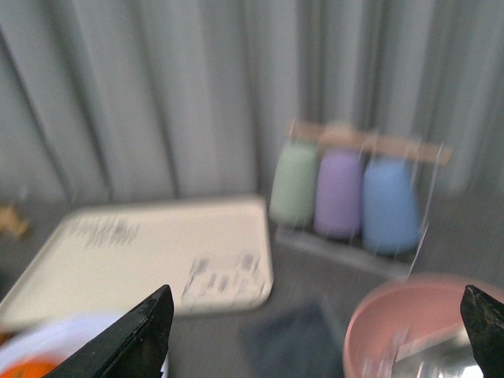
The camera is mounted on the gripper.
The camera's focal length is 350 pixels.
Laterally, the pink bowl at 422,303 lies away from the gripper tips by 148 millimetres right.
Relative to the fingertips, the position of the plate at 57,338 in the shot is lower.
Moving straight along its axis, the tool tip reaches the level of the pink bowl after 210 millimetres.
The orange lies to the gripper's left.
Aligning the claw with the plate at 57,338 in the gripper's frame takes 281 millimetres left and 271 millimetres down.
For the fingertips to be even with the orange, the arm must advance 154 millimetres.
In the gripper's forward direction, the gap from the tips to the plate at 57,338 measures 212 millimetres.
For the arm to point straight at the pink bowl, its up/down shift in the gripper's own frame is 209 millimetres down.
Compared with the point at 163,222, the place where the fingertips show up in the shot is lower.
